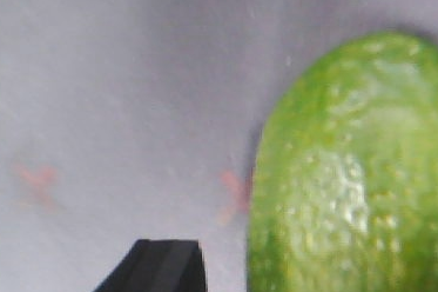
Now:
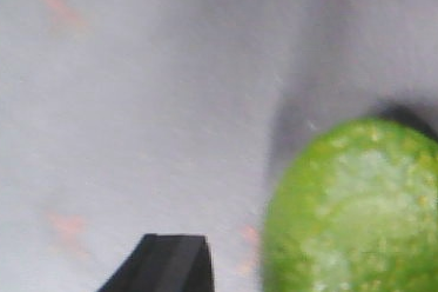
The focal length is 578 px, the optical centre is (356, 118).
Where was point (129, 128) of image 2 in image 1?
[100, 73]
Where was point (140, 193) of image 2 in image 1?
[113, 142]
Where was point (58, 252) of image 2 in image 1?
[29, 207]
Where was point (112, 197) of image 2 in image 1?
[84, 147]
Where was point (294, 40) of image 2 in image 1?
out of view
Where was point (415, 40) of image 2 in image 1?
out of view
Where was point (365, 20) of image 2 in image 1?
out of view
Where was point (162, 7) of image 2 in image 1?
out of view
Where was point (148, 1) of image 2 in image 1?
out of view
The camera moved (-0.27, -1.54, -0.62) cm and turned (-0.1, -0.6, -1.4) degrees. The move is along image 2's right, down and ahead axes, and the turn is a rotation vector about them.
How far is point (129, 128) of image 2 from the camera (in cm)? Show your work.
Same point in image 1: (100, 73)
Lens distortion: small
Corrected for the turn = (100, 73) rotated by (0.1, 0.6, 1.4) degrees = (108, 66)
Shift in y = 66 - 128 = -62 px
Pixels from centre = 66 - 118 = -52 px
Depth = (focal length * move down - pixels from centre * move ahead) / shift = (578 * (-1.54) - (-52) * (-0.62)) / (-62) = (-890.12 - 32.24) / (-62) = -922.36 / (-62) = 14.9 cm
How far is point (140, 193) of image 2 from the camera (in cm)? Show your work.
Same point in image 1: (113, 142)
Lens distortion: small
Corrected for the turn = (113, 142) rotated by (0.1, 0.6, 1.4) degrees = (120, 135)
Shift in y = 135 - 193 = -58 px
Pixels from centre = 135 - 118 = 17 px
Depth = (focal length * move down - pixels from centre * move ahead) / shift = (578 * (-1.54) - 17 * (-0.62)) / (-58) = (-890.12 - (-10.54)) / (-58) = -879.58 / (-58) = 15.2 cm
